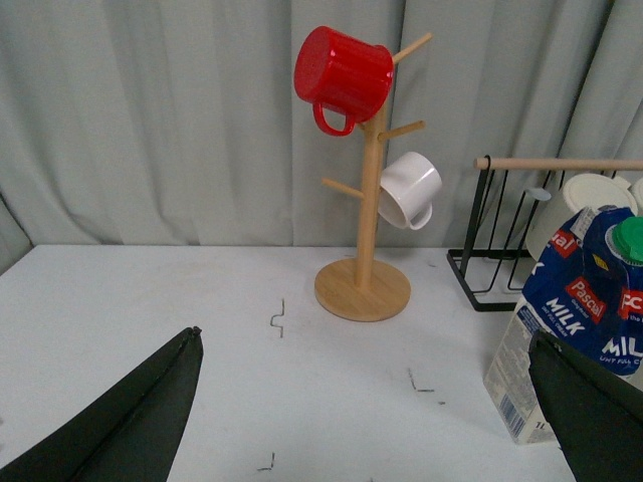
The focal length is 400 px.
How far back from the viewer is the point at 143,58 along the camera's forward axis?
0.459 m

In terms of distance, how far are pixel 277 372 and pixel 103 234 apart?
0.381 m

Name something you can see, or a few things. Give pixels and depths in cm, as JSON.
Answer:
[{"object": "milk", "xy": [578, 321], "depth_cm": 30.2}]

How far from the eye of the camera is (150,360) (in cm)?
8.4

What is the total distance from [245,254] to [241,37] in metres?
0.298

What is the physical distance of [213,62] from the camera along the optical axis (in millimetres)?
449

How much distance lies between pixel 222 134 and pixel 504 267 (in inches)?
17.16

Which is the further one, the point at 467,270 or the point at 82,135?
the point at 467,270

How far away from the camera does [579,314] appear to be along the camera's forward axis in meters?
0.306

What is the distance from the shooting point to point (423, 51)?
1.469 feet

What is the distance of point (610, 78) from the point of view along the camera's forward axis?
472mm

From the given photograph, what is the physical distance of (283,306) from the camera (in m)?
0.508

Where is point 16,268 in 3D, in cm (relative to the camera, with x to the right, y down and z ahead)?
(-43.8, 3.1, 57.1)

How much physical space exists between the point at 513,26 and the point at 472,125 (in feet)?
0.379

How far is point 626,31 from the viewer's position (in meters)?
0.444

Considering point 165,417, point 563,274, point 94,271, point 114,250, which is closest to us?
point 165,417

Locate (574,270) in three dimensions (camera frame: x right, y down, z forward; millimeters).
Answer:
(205, 19, 322)

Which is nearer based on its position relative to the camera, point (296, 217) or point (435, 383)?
point (435, 383)
